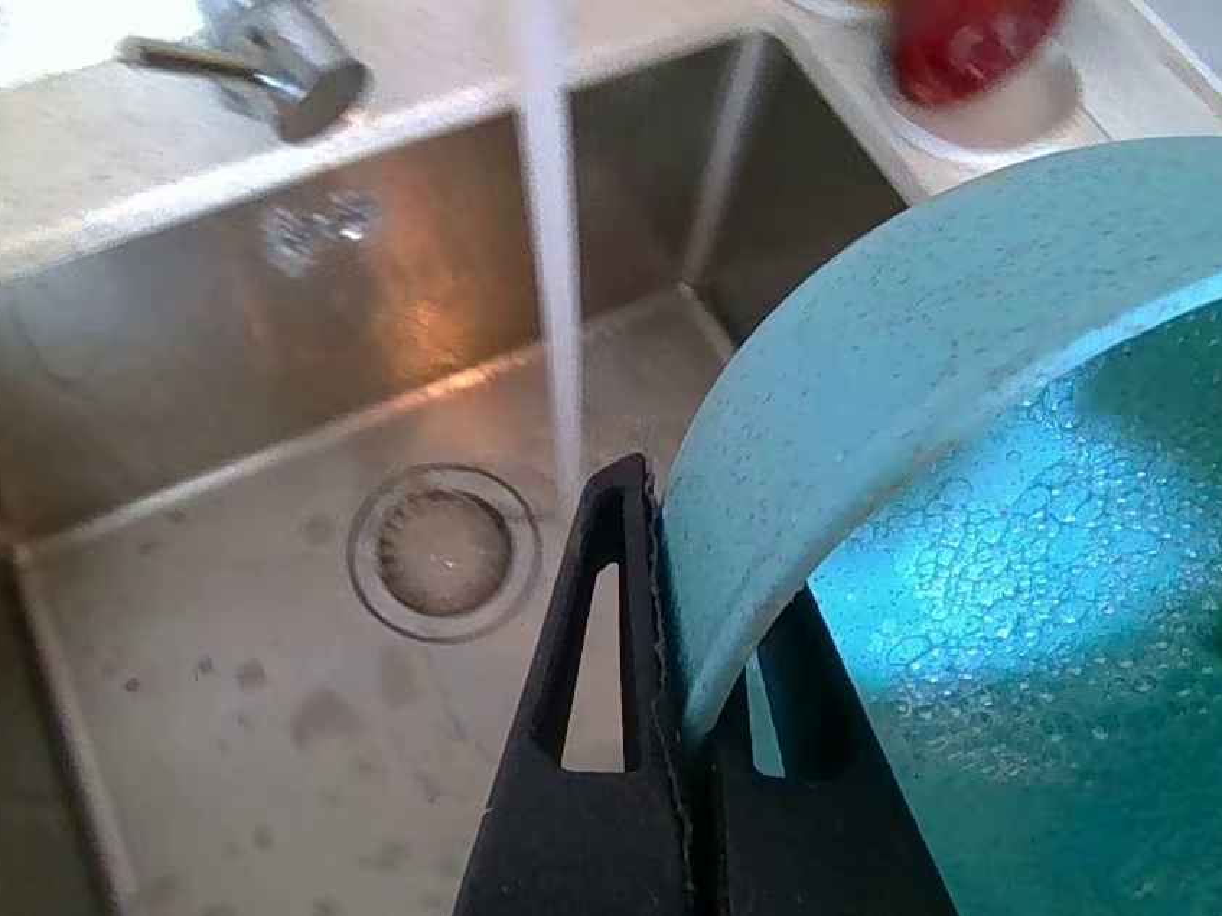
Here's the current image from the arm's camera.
Of the red fruit seen at column 980, row 59 or the round drain seen at column 442, row 535, which one would someone be wrong to call the one on the right in this photo?
Options: the red fruit | the round drain
the round drain
If the gripper drifted off the round drain seen at column 442, row 535 and ended up over the red fruit seen at column 980, row 59, which way did it drift, right or left?
Options: left | right
right
Suppose you tipped the photo onto its side so its top edge faced right. Which of the round drain seen at column 442, row 535 or the red fruit seen at column 980, row 59 would sit nearer the right edge?
Options: the round drain | the red fruit
the red fruit
